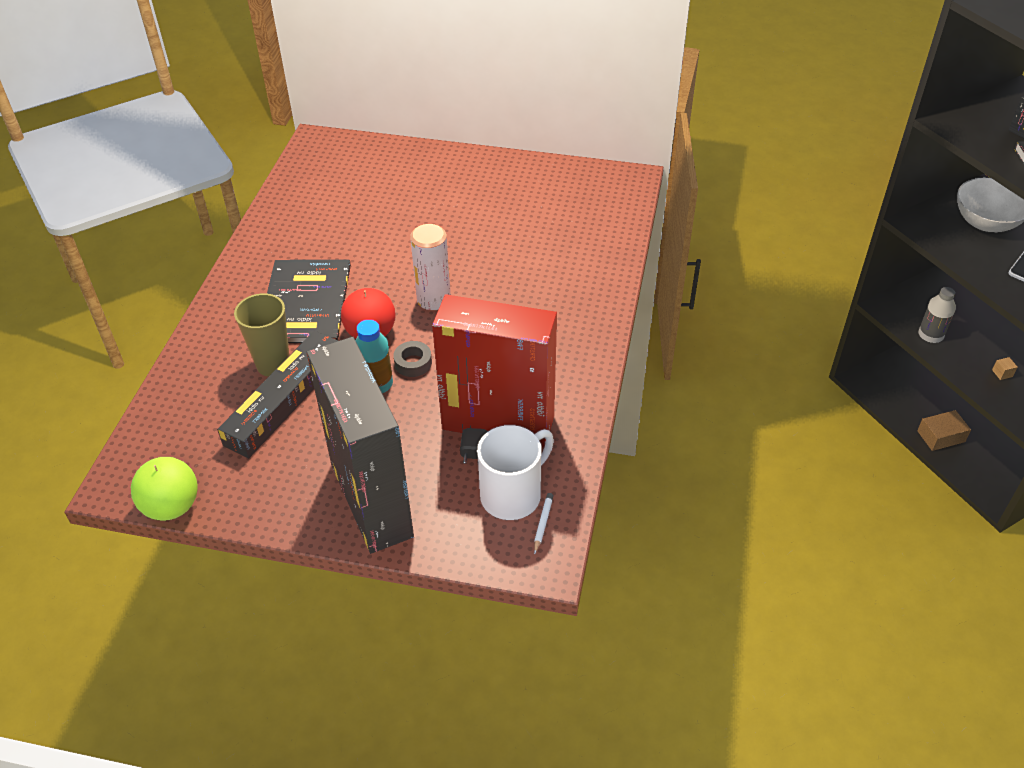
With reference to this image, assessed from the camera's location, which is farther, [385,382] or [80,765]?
[385,382]

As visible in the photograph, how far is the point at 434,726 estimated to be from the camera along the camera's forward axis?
2.046 metres

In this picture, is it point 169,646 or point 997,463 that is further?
point 997,463

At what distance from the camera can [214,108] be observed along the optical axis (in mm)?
3485

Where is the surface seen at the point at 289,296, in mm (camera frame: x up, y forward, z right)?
(136, 1647, -345)

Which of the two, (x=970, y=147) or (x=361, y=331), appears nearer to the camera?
(x=361, y=331)

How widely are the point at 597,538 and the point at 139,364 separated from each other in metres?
1.257

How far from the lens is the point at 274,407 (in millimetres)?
1459

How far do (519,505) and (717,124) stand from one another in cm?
235.4

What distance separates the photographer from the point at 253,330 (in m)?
1.465

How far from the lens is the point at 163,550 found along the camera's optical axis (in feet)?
7.627

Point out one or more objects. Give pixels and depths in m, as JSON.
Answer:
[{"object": "pen", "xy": [543, 521], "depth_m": 1.361}, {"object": "can", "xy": [430, 265], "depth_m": 1.565}]

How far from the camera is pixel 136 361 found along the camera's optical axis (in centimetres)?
271.2

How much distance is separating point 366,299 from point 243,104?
2.211 metres

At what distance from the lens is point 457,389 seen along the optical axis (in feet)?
4.613

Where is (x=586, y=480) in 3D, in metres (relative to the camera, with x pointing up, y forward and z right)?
(-0.129, 1.415, 0.099)

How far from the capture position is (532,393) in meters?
1.376

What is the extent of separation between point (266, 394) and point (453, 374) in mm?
280
